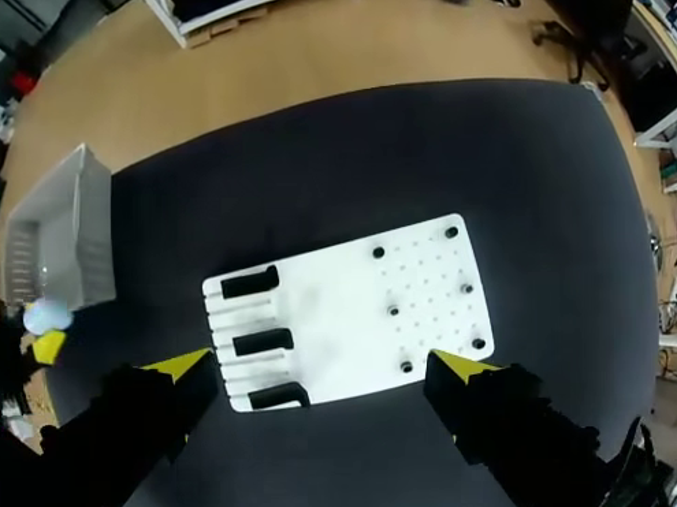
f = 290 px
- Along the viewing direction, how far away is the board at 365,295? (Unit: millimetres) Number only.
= 289
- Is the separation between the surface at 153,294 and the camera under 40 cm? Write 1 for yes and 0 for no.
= 1
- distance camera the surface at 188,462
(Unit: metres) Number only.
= 0.277
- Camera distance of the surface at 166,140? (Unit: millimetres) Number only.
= 1230
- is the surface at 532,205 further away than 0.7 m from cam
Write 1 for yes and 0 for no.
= 0
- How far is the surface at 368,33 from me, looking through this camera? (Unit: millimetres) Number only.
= 1210
